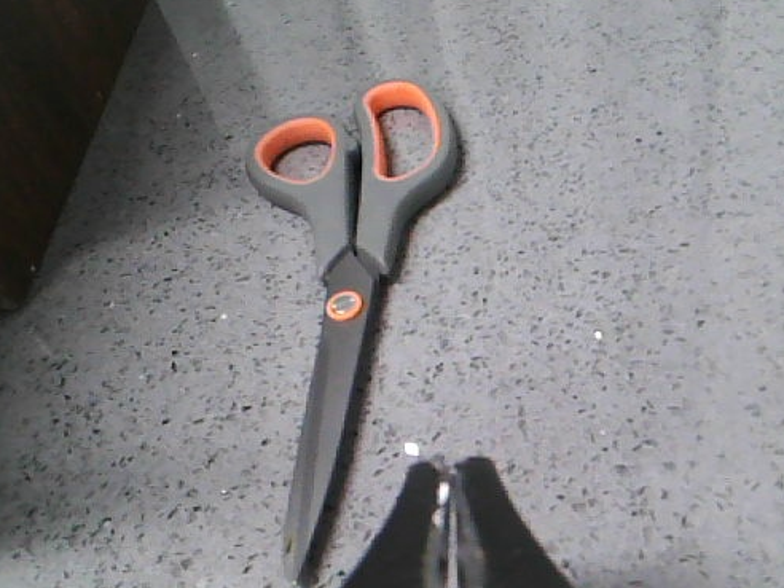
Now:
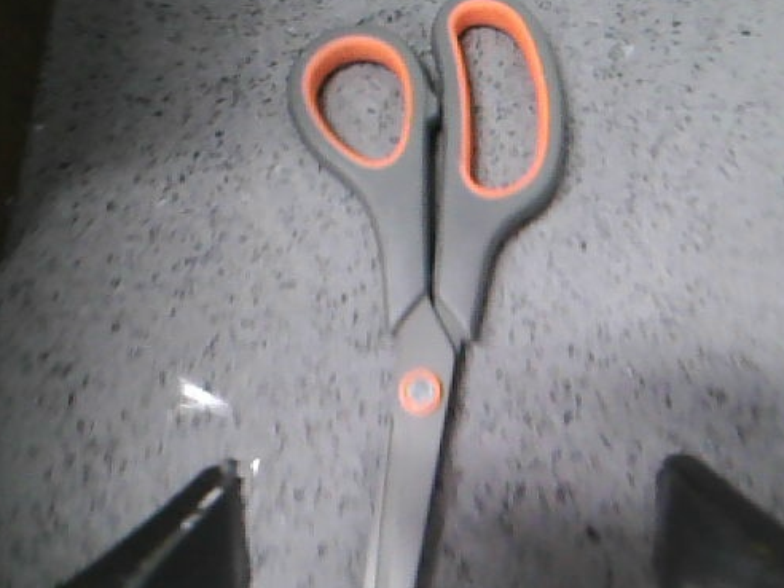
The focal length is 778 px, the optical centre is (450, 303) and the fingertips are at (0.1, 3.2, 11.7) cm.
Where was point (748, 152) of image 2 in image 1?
[605, 131]
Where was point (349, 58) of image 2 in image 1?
[293, 138]
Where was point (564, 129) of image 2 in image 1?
[459, 145]
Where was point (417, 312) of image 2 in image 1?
[342, 261]
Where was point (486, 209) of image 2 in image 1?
[394, 188]
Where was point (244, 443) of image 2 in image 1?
[202, 383]
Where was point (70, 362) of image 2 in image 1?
[65, 358]
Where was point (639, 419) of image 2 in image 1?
[538, 302]
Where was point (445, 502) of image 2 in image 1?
[372, 388]
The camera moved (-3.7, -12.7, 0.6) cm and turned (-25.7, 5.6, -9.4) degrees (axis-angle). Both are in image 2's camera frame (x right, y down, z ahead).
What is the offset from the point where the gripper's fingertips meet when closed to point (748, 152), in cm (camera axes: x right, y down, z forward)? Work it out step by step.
Same point in image 1: (605, 131)
Lens distortion: small
Without the rotation = (605, 131) rotated by (25.7, -5.6, 9.4) degrees = (617, -268)
Parallax in y = -268 - 152 = -420 px
Pixels from centre = -268 - 303 = -571 px
Depth = (focal length * move down - pixels from centre * move ahead) / parallax = (778 * (-12.7) - (-571) * 0.6) / (-420) = (-9880.6 - (-342.6)) / (-420) = -9538 / (-420) = 22.7 cm
Right of the camera = (x - centre x) * depth / focal length = (748 - 450) * 22.7 / 778 = 8.7 cm
Down from the camera = (y - centre y) * depth / focal length = (152 - 303) * 22.7 / 778 = -4.4 cm
From the fingertips = (right, down, depth) - fingertips = (8.7, -4.4, 22.7) - (0.1, 3.2, 11.7) = (8.6, -7.6, 11.0) cm
Between the fingers? no
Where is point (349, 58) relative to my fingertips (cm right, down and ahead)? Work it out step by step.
Same point in image 1: (293, 138)
Lens distortion: small
Without the rotation = (293, 138) rotated by (25.7, -5.6, 9.4) degrees = (233, -349)
Parallax in y = -349 - 58 = -407 px
Pixels from centre = -349 - 303 = -652 px
Depth = (focal length * move down - pixels from centre * move ahead) / parallax = (778 * (-12.7) - (-652) * 0.6) / (-407) = (-9880.6 - (-391.2)) / (-407) = -9489.4 / (-407) = 23.3 cm
Right of the camera = (x - centre x) * depth / focal length = (349 - 450) * 23.3 / 778 = -3.0 cm
Down from the camera = (y - centre y) * depth / focal length = (58 - 303) * 23.3 / 778 = -7.3 cm
From the fingertips = (right, down, depth) - fingertips = (-3.0, -7.3, 23.3) - (0.1, 3.2, 11.7) = (-3.1, -10.5, 11.6) cm
Between the fingers? no
